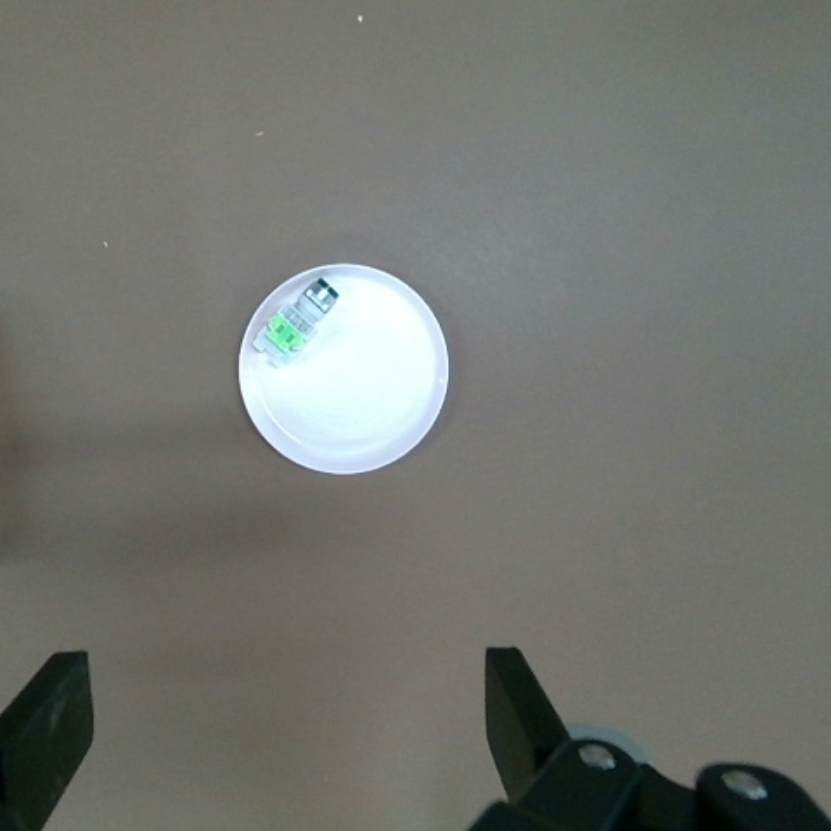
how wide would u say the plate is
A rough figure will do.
Close to 184 millimetres.
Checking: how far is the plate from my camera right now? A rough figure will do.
I'd estimate 604 millimetres.
